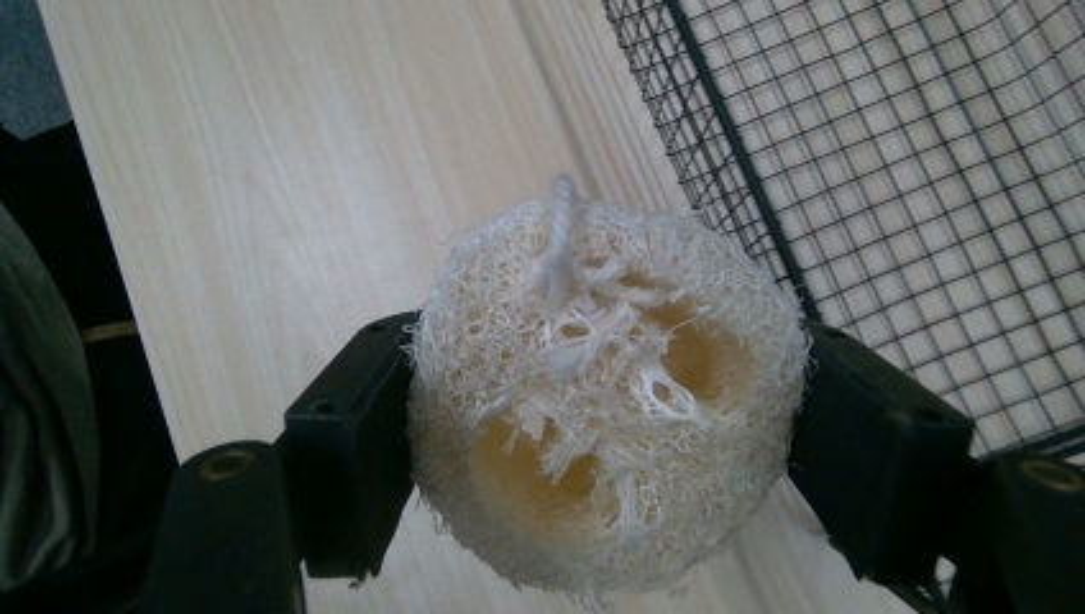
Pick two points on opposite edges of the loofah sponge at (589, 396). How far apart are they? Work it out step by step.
Physical size ≈ 5.1 cm
Endpoints: (414, 342), (783, 457)
Size in the image = √((783 - 414)² + (457 - 342)²) = 387 px
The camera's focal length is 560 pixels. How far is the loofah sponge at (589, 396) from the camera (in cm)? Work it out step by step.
Depth = focal length × physical size / size in the image = 560 × 5.1 / 387 = 7.4 cm
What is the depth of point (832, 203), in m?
0.227
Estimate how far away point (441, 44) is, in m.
0.248
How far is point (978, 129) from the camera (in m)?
0.225
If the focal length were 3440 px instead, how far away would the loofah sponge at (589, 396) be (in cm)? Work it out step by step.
Depth = focal length × physical size / size in the image = 3440 × 5.1 / 387 = 45.3 cm
